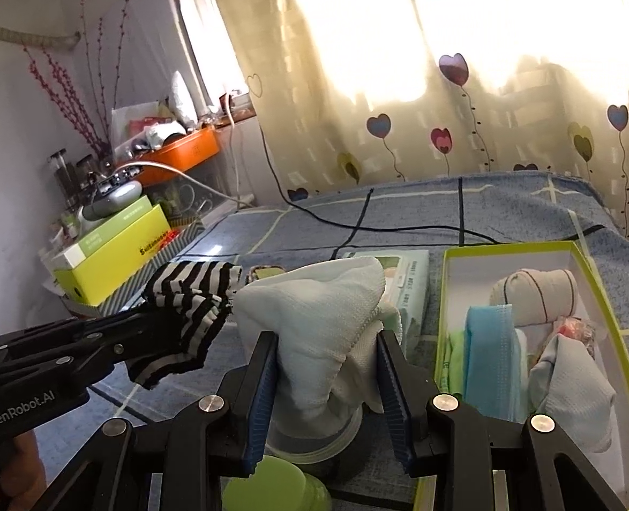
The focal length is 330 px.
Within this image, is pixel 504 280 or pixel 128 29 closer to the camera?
pixel 504 280

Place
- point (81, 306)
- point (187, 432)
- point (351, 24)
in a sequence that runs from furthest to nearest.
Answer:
point (81, 306)
point (351, 24)
point (187, 432)

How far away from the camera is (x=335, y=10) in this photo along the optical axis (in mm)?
470

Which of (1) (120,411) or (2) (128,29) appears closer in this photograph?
(1) (120,411)

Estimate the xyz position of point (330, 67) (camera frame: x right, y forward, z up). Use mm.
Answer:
(28, 532, 344)

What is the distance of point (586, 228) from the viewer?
0.296 metres

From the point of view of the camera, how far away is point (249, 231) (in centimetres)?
62.2

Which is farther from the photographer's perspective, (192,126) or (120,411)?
(192,126)

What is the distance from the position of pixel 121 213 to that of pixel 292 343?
65.1 cm

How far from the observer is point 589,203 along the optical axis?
1.164ft

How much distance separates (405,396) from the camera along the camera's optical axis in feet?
0.262

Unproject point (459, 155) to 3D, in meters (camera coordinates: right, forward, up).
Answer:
(0.270, 0.552, 0.186)

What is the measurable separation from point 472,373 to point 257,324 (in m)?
0.139

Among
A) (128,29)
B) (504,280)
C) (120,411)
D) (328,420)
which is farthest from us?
(128,29)

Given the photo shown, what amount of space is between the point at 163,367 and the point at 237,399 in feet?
0.279

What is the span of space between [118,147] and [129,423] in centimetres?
89.2

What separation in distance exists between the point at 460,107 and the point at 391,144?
154 millimetres

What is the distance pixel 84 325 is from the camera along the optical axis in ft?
0.481

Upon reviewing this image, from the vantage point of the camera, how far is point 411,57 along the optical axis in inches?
19.53

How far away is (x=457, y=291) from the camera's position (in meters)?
0.316

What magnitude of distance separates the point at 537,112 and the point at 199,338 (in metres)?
0.595

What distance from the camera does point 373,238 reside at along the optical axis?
466 millimetres

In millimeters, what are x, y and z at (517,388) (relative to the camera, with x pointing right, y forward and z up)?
(120, 157, -79)
